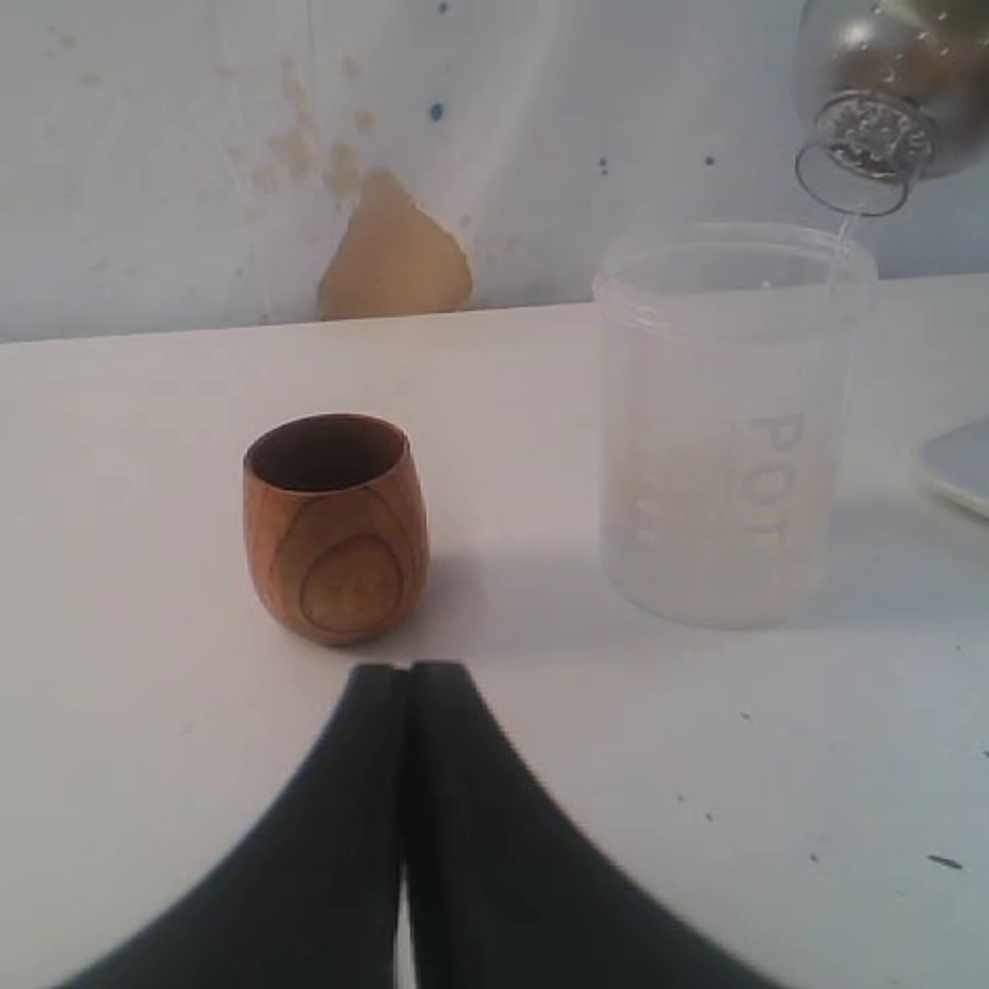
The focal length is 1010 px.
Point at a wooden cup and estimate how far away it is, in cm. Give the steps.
Pixel: (332, 528)
Opposite edges: (324, 414), (347, 646)
Size in the image = √((347 - 324)² + (646 - 414)²) = 233 px
Actual size ≈ 9.4 cm
Distance from the camera = focal length × actual size / size in the image = 1010 × 9.4 / 233 = 40.7 cm
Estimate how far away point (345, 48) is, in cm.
65.2
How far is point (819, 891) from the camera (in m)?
0.299
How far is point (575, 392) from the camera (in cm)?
59.7
